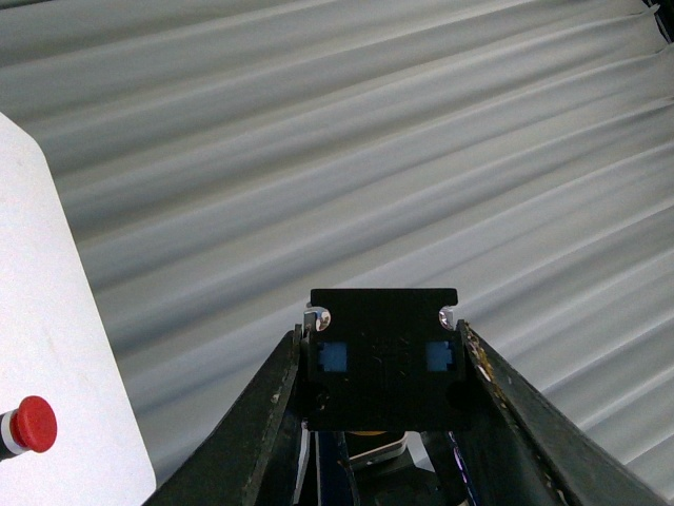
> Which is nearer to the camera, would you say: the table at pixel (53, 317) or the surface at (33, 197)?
table at pixel (53, 317)
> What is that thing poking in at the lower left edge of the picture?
It's a dark cylindrical object with a white band and a rounded red end, partly cut off by the edge of the picture.
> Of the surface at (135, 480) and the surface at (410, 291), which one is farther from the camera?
surface at (135, 480)
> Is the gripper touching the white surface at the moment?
No, it isn't.
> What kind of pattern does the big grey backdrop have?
It has wavy ridges or folds running diagonally across it.
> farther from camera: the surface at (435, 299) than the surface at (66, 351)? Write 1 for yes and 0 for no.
0
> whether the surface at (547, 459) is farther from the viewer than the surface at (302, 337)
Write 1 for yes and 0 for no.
0
